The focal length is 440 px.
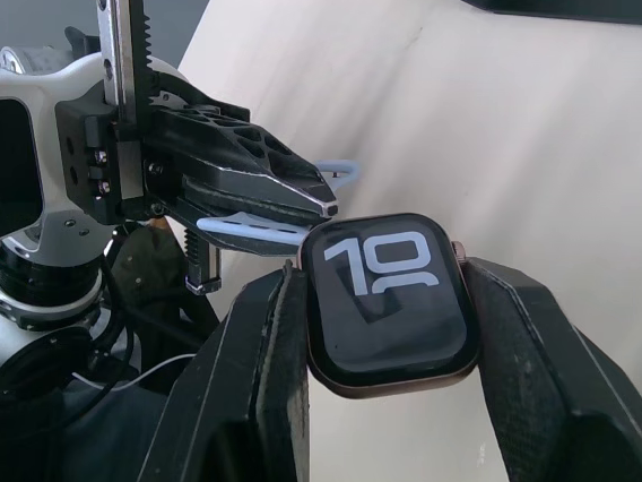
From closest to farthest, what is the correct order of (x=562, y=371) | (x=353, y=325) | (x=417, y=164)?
(x=562, y=371) → (x=353, y=325) → (x=417, y=164)

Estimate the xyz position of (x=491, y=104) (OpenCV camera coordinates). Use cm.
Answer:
(7.6, -6.1, 19.6)

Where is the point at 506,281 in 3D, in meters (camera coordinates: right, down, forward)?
(0.033, 0.007, 0.079)

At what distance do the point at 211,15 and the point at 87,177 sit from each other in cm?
54.8

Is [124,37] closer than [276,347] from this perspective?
No

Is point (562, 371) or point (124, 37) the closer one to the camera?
point (562, 371)

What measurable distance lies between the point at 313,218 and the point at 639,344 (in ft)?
0.334

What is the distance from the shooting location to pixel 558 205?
0.158m

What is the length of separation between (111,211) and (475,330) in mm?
117

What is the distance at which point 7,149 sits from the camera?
0.144m

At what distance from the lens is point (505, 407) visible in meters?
0.076

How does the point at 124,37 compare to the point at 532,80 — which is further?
the point at 532,80

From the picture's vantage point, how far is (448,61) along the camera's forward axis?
0.744 ft

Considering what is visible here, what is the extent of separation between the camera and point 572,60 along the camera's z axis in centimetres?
17.1

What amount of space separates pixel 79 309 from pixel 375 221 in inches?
10.26

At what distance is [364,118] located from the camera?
0.880 feet

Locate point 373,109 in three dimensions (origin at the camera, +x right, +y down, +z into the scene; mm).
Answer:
(31, -79, 264)

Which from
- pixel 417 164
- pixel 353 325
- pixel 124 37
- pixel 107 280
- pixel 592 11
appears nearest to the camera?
pixel 353 325

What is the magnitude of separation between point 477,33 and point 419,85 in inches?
1.49

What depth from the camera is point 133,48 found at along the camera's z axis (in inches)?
5.07

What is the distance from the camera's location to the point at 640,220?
0.446ft

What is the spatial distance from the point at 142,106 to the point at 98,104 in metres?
0.016

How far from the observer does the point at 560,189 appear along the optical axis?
0.523 ft
